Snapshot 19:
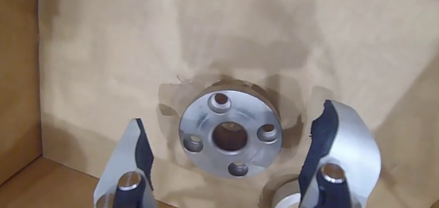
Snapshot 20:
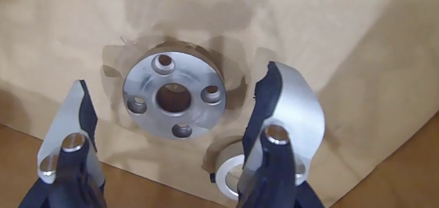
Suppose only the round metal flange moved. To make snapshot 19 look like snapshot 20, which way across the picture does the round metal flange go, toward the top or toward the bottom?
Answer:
Toward the top.
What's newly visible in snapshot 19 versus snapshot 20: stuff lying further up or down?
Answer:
Up.
